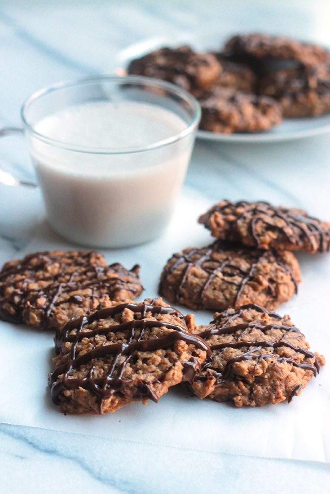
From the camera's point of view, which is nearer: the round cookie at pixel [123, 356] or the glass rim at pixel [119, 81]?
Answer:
the round cookie
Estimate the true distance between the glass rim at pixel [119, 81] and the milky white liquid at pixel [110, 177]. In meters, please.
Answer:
0.089 meters
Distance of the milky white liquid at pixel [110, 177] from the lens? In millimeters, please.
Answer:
409 millimeters
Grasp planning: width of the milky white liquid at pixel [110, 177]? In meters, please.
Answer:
0.082 meters
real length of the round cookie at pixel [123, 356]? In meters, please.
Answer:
0.064 meters
